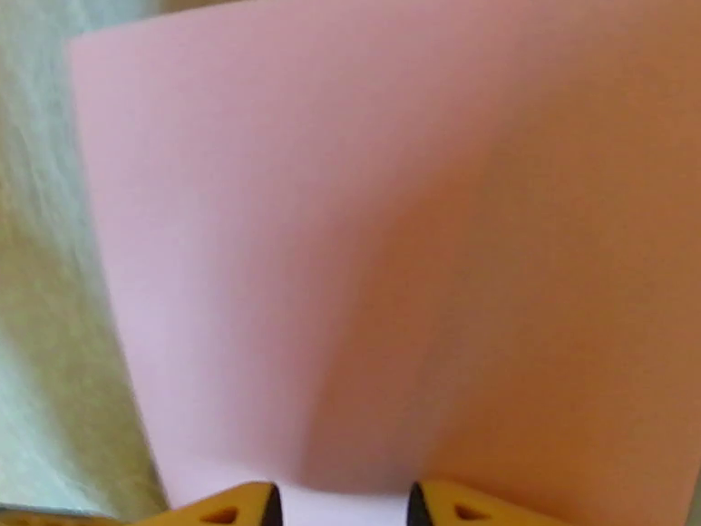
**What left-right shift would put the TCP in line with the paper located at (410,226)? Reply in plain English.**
Something like 0.008m to the right.

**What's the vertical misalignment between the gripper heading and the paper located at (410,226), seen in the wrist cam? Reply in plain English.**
Just 0.043m up.

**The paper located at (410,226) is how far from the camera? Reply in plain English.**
Roughly 0.080m from the viewpoint.

